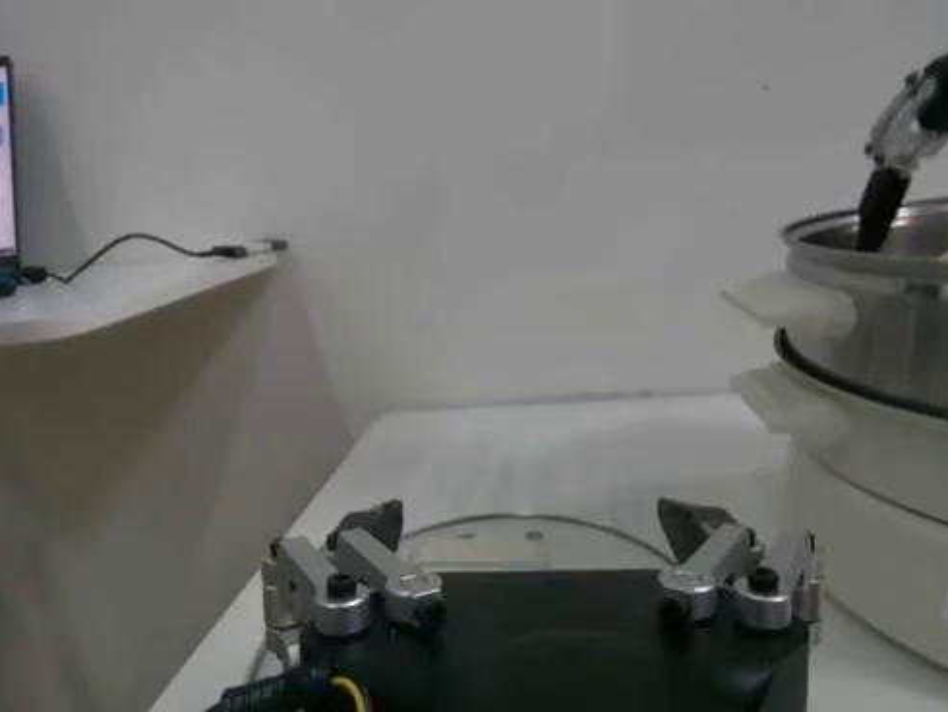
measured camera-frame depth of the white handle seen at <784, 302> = 13.2 in
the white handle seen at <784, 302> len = 3.1 in
